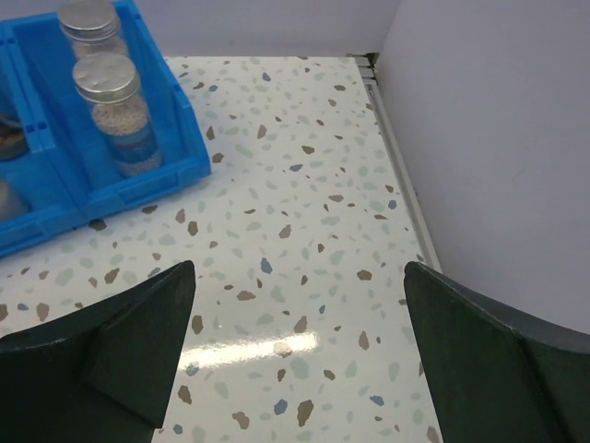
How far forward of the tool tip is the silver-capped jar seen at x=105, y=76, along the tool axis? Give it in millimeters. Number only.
250
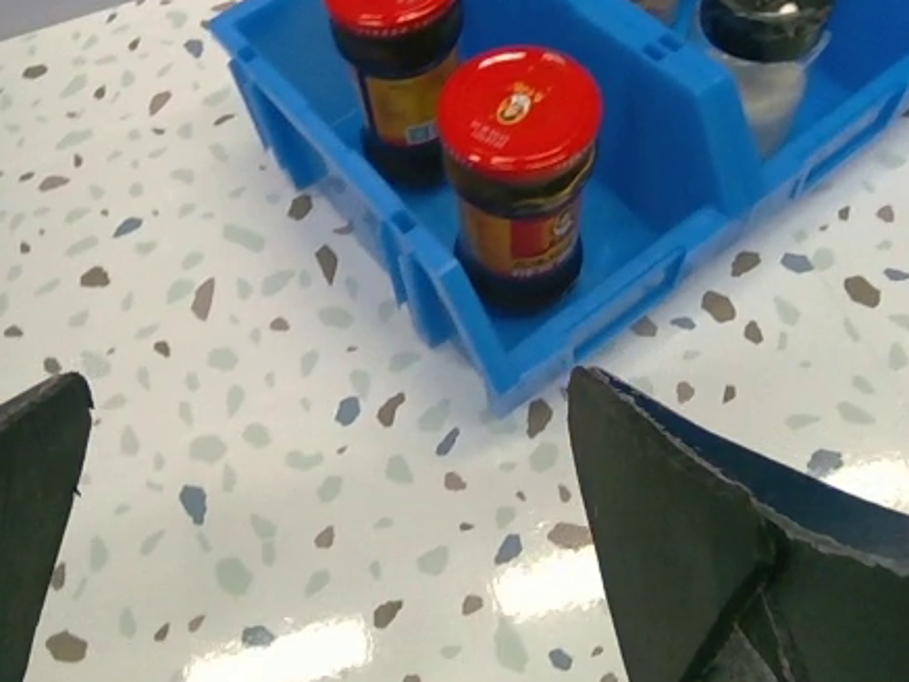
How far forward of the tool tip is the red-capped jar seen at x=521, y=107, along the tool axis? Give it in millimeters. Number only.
178
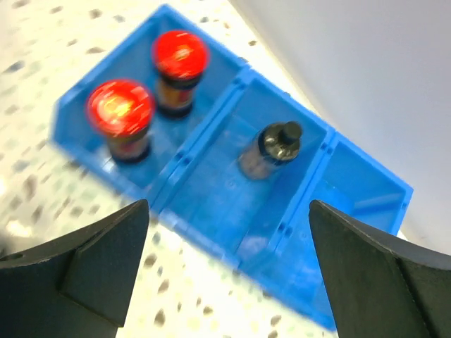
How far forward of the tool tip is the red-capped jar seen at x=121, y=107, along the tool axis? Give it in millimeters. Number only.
163
